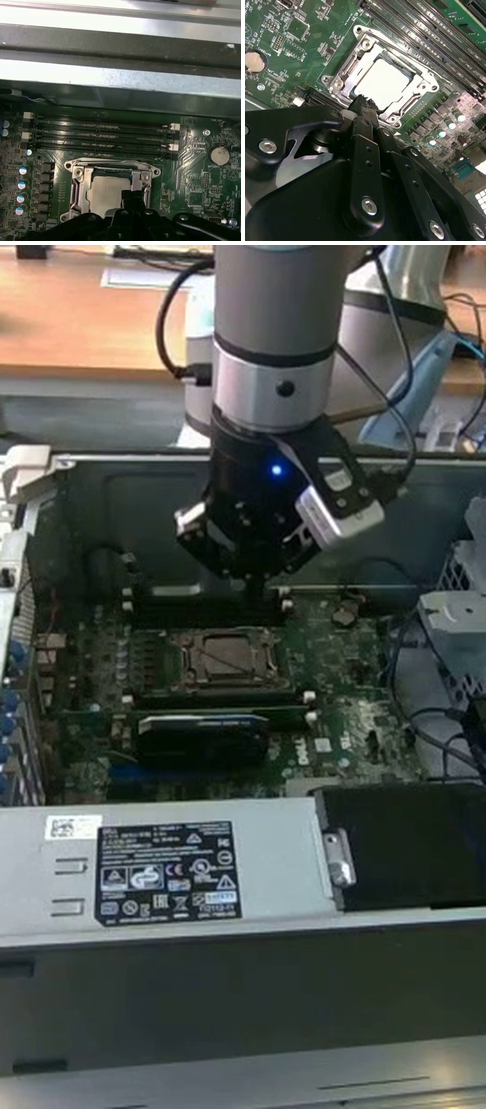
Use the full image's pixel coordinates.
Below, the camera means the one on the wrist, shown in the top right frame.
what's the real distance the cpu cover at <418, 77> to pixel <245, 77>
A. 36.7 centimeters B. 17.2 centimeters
B
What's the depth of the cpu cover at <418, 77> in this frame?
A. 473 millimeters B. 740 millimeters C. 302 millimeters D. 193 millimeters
D
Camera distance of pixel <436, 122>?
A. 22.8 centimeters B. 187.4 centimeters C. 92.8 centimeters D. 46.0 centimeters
A
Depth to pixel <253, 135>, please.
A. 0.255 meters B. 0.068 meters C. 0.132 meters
B
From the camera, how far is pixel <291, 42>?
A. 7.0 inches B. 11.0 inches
A
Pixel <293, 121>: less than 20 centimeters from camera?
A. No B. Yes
B
